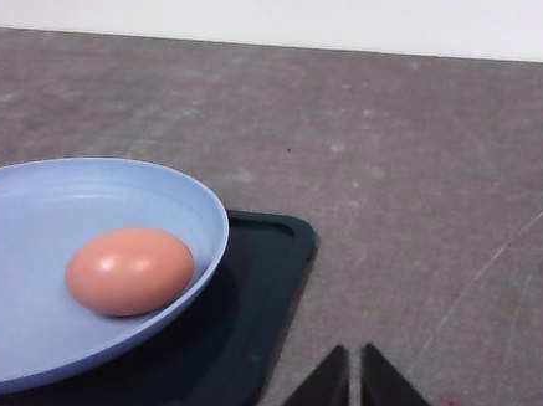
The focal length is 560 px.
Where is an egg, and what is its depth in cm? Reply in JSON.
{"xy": [131, 271], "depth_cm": 26.5}
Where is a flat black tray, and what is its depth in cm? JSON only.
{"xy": [230, 351], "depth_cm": 27.3}
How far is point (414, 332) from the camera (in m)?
0.295
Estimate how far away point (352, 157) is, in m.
0.461
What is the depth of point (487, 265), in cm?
34.4
